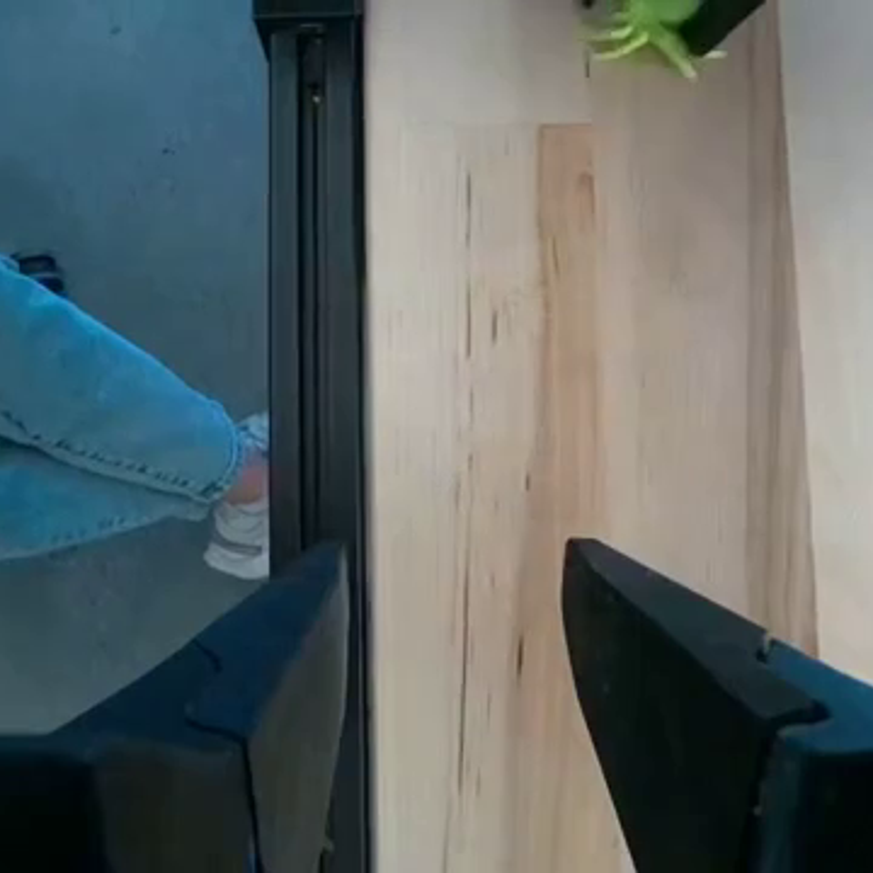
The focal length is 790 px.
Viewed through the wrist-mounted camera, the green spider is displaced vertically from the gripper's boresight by 3.1 inches up.
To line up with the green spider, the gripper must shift right.
